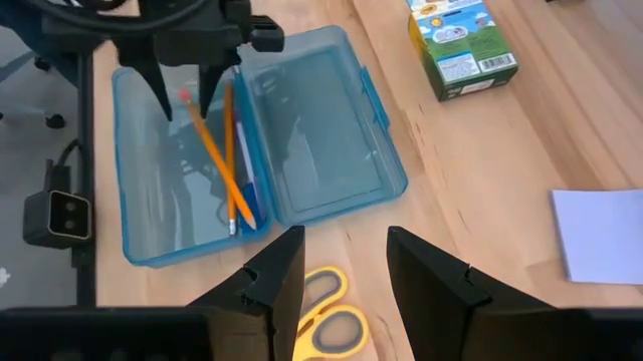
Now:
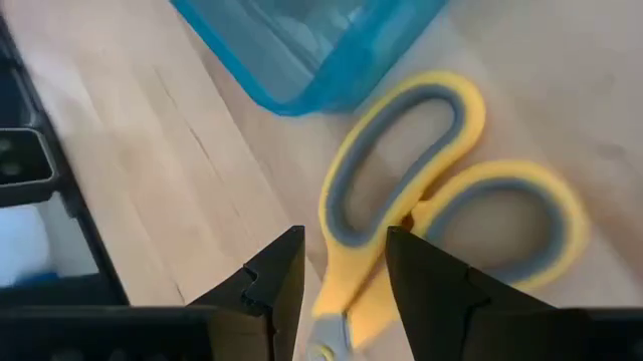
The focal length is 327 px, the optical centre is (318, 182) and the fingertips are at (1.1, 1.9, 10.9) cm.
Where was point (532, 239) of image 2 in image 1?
[352, 337]
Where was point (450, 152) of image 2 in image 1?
[333, 297]
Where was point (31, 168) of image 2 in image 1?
[78, 227]
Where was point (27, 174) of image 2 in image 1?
[75, 230]
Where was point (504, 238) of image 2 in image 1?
[343, 335]
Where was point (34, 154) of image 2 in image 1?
[83, 218]
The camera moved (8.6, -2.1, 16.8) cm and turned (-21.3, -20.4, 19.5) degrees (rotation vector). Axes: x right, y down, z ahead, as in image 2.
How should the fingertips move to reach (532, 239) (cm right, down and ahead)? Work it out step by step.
In image 1: (352, 337)
Lens distortion: small
Without the rotation = (352, 337) rotated by (21.3, 20.4, -19.5) degrees = (502, 176)
Shift in y = 176 - 239 = -63 px
Pixels from centre = 176 - 182 = -6 px
Depth = (focal length * move down - pixels from centre * move ahead) / shift = (327 * (-2.1) - (-6) * 16.8) / (-63) = (-686.7 - (-100.8)) / (-63) = -585.9 / (-63) = 9.3 cm
Right of the camera = (x - centre x) * depth / focal length = (532 - 318) * 9.3 / 327 = 6.1 cm
Down from the camera = (y - centre y) * depth / focal length = (239 - 182) * 9.3 / 327 = 1.6 cm
From the fingertips = (right, down, depth) - fingertips = (6.1, 1.6, 9.3) - (1.1, 1.9, 10.9) = (5.0, -0.3, -1.6) cm
Between the fingers? no
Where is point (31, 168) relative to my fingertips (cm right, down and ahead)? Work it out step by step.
In image 1: (78, 227)
Lens distortion: small
Without the rotation = (78, 227) rotated by (21.3, 20.4, -19.5) degrees = (230, 155)
Shift in x = 230 - 31 = 199 px
Pixels from centre = 230 - 318 = -88 px
Depth = (focal length * move right - pixels from centre * move ahead) / shift = (327 * 8.6 - (-88) * 16.8) / 199 = (2812.2 - (-1478.4)) / 199 = 4290.6 / 199 = 21.6 cm
Right of the camera: about -19.2 cm
Down from the camera: about -0.9 cm
From the fingertips = (right, down, depth) - fingertips = (-19.2, -0.9, 21.6) - (1.1, 1.9, 10.9) = (-20.3, -2.8, 10.7) cm
Between the fingers? no
